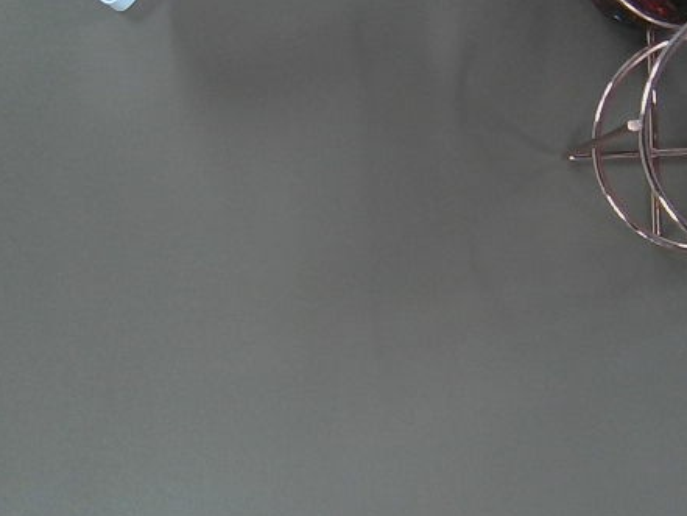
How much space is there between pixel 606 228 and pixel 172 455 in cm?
24.2

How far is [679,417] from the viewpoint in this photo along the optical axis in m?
0.346

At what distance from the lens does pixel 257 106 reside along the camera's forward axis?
0.356 meters

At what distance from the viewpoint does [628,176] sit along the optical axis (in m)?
0.341

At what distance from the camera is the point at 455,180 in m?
0.349

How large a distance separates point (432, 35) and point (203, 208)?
14.1 centimetres

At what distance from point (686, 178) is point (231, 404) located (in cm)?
24.7

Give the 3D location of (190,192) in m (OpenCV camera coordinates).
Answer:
(-0.076, -0.033, 0.361)

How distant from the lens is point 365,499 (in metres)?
0.363

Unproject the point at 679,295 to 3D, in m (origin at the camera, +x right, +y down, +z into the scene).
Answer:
(0.161, 0.018, 0.342)

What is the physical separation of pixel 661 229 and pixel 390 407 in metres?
0.156

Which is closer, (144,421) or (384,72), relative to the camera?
(384,72)

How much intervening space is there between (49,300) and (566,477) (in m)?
0.271

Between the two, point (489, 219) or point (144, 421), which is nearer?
point (489, 219)

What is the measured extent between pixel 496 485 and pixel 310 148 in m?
0.188

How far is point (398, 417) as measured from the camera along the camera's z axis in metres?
0.359

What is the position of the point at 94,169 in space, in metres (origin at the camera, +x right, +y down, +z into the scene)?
(-0.125, -0.045, 0.366)

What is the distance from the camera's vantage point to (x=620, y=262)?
0.344m

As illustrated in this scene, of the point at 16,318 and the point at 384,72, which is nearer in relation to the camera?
the point at 384,72

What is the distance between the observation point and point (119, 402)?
1.221 ft

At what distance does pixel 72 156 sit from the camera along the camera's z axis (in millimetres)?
366
